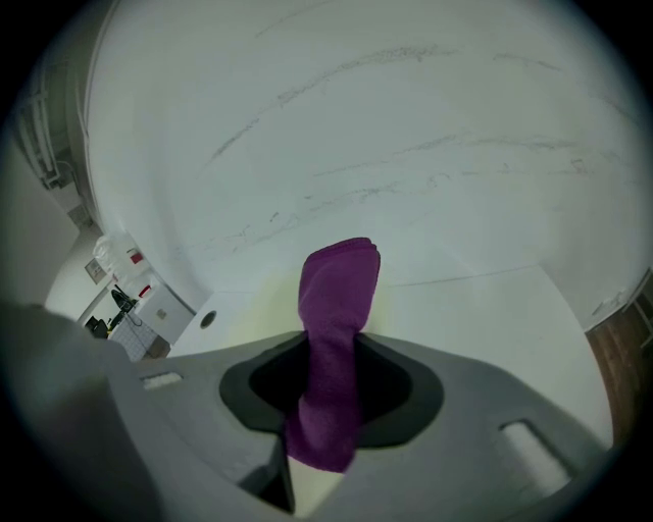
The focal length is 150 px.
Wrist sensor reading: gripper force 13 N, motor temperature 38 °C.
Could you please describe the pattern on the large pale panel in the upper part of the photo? Grey marble-like veins
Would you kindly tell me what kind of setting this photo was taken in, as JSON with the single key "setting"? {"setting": "indoor room"}
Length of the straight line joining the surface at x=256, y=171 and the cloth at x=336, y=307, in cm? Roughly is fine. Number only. 21
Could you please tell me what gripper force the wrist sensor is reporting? The gripper force is reported as 13 N.
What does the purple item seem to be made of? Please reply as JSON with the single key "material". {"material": "soft fabric"}
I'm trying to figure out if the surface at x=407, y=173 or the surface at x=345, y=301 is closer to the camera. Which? surface at x=345, y=301
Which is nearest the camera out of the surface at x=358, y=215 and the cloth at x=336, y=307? cloth at x=336, y=307
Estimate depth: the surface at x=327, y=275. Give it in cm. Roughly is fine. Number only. 11
